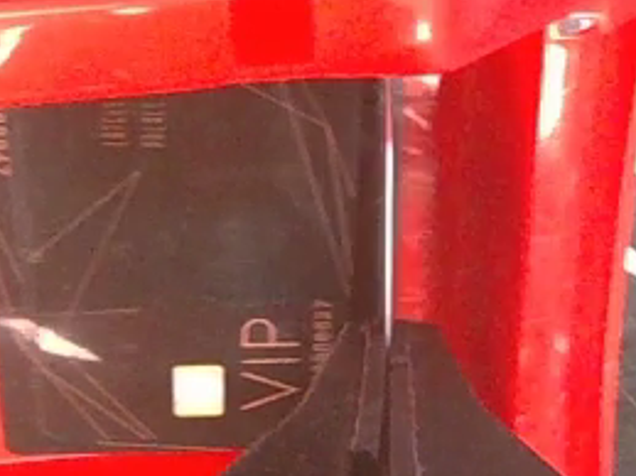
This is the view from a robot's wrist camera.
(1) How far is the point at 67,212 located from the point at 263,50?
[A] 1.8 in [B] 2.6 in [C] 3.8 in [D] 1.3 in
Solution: C
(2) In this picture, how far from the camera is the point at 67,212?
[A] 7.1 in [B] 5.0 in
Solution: A
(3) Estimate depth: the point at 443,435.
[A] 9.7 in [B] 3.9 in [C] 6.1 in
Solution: B
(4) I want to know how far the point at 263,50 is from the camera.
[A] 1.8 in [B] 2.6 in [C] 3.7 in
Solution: C
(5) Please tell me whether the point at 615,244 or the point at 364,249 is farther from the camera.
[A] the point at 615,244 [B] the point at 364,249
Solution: B
